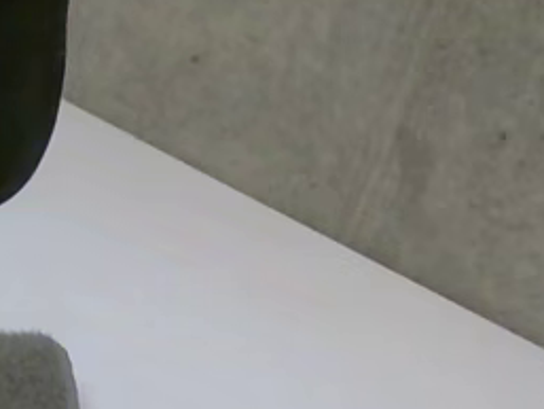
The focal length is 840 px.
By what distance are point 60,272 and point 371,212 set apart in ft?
0.93

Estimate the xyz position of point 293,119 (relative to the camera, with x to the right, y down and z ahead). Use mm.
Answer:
(21, -79, 779)

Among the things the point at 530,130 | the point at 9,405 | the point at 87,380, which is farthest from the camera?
the point at 530,130

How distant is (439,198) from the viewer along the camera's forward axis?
0.72m

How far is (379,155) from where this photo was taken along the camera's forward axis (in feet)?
2.44

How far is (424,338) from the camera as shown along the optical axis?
0.66 metres

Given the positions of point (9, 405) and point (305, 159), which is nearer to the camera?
point (9, 405)

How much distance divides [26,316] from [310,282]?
0.752 ft

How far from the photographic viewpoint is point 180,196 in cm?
76.5

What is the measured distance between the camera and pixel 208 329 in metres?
0.58

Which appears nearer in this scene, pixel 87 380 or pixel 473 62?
pixel 87 380

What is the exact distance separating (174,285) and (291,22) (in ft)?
0.90

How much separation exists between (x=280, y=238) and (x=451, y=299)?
0.16 metres

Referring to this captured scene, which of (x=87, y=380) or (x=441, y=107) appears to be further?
(x=441, y=107)

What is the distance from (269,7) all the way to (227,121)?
0.12 meters

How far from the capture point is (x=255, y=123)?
800mm

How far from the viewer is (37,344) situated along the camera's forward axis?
1.367 feet

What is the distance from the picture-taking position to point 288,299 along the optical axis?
2.138ft

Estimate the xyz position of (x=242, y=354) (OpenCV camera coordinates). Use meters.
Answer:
(-0.017, 0.097, 0.571)

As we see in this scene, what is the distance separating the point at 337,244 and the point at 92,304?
269 millimetres

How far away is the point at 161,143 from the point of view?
2.804 ft

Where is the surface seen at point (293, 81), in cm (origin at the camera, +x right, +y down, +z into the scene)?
(2.0, -11.4, 77.1)

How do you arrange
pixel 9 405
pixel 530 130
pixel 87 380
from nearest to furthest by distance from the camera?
pixel 9 405 → pixel 87 380 → pixel 530 130
